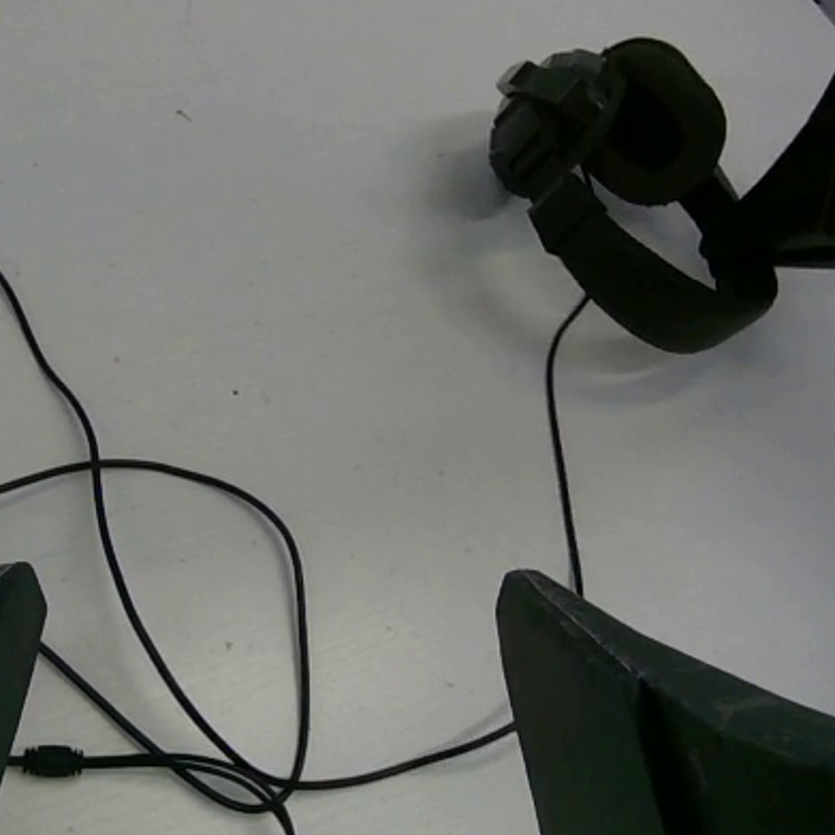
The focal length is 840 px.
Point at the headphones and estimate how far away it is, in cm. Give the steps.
Position in the image: (626, 116)
Endpoints: (580, 51), (675, 351)
Apparent size = sqrt((675 - 580)^2 + (351 - 51)^2) = 315 px
Real size: about 16.1 cm
Distance = focal length * real size / apparent size = 840 * 16.1 / 315 = 42.9 cm
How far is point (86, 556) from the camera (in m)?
0.336
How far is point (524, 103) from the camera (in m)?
0.431
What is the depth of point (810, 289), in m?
0.531
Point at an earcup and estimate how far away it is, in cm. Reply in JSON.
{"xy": [665, 142], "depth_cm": 45.0}
